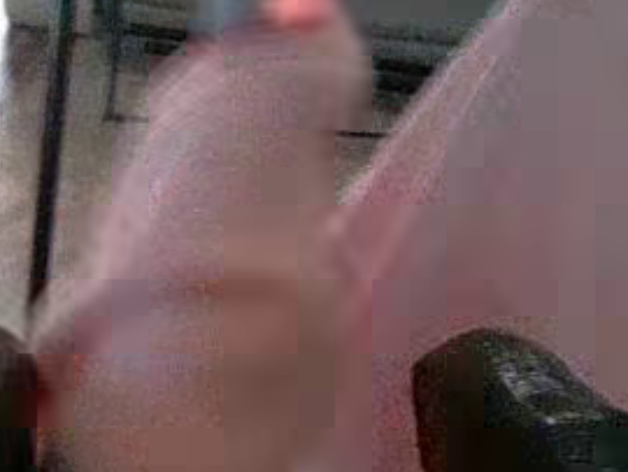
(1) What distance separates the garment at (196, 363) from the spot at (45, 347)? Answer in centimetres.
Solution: Roughly 1.6 cm in a straight line.
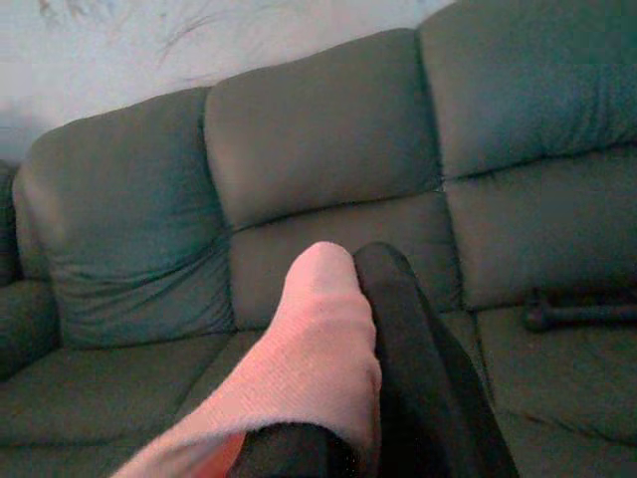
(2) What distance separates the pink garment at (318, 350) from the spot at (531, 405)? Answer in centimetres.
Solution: Roughly 57.4 cm in a straight line.
